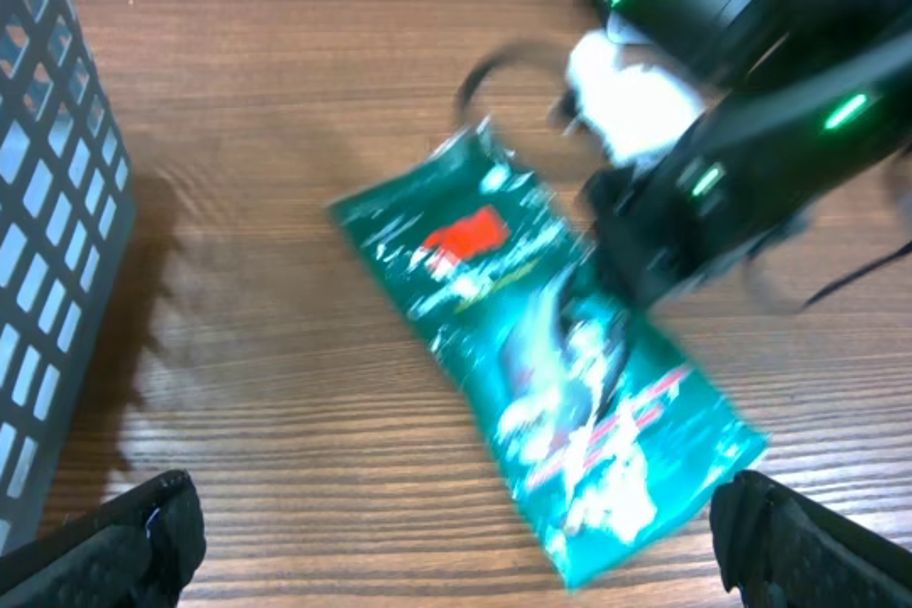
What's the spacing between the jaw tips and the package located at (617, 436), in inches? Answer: around 8.9 inches
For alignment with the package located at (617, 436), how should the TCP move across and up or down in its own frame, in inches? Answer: 3.3 inches to the right and 4.9 inches down
